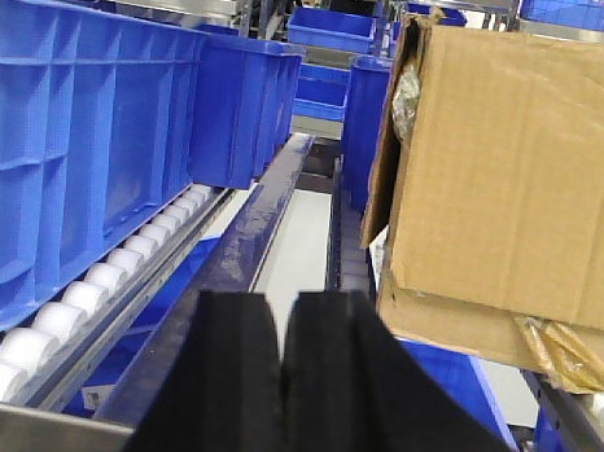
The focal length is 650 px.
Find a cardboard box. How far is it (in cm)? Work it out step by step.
Pixel: (539, 200)
Edge pixels: (520, 367), (573, 42)
Size in pixels = √((573 − 520)² + (367 − 42)²) = 329 px
Real size ≈ 18.8 cm
Distance from the camera = focal length × real size ÷ size in pixels = 650 × 18.8 ÷ 329 = 37.1 cm
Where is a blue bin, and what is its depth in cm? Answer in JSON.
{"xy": [22, 134], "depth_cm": 32.0}
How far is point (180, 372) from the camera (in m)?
0.09
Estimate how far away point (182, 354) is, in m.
0.09
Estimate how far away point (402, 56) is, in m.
0.40
